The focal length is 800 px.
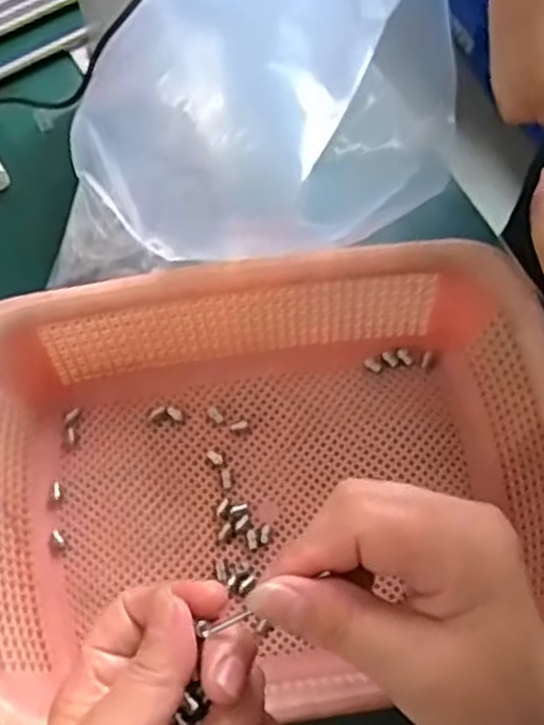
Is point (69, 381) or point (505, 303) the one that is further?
point (69, 381)

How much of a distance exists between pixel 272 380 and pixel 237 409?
0.026m

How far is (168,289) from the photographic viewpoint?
40.8 centimetres

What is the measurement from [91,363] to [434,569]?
10.12 inches

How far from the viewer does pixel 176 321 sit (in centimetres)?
43.6

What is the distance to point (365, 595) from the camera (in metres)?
0.251

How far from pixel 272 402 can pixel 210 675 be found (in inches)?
8.61

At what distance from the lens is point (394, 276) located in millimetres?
419

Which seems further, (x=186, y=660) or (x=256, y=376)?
(x=256, y=376)

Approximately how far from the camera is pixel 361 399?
0.451 metres

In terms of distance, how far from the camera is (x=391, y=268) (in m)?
0.413

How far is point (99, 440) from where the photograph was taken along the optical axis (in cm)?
44.4

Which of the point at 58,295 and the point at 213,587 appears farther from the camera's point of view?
the point at 58,295

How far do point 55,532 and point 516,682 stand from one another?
26.6 centimetres

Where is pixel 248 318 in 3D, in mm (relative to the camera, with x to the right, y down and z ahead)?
(-12, -20, 436)

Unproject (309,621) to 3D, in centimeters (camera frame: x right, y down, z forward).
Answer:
(1.2, 8.3, 24.4)

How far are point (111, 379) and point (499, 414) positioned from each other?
217 millimetres

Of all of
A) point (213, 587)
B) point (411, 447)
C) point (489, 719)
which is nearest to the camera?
point (489, 719)

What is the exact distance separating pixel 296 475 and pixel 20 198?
0.824 feet

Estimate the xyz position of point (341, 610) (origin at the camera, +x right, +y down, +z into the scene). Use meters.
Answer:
(0.022, 0.079, 0.242)

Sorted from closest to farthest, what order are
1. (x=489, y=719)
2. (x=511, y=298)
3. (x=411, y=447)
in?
1. (x=489, y=719)
2. (x=511, y=298)
3. (x=411, y=447)

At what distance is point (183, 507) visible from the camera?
17.04 inches

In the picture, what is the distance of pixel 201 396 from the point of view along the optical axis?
1.496 ft
